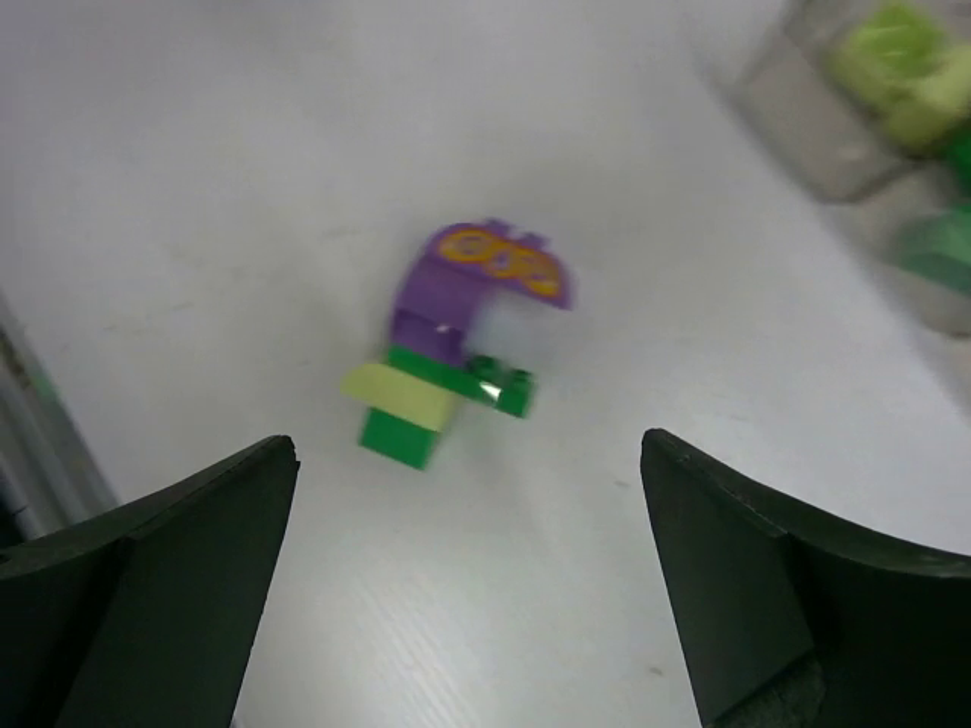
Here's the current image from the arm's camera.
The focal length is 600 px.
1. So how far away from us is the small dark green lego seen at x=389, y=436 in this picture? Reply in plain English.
About 256 millimeters.
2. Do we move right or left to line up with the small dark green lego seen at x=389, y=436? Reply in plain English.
It's left for the small dark green lego seen at x=389, y=436.
